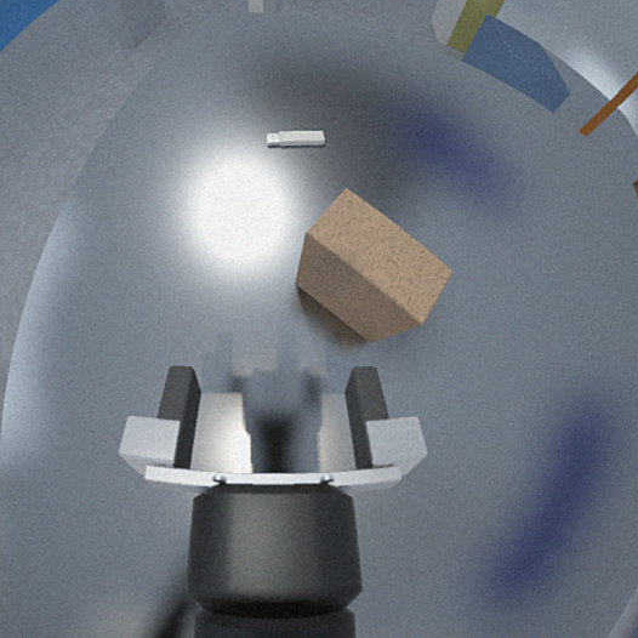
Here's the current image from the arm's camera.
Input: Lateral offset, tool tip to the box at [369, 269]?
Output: right 4.7 centimetres
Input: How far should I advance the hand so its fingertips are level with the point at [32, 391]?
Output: 3.2 centimetres
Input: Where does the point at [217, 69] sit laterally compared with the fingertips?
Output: left 6.8 centimetres
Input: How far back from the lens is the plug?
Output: 25.5 centimetres
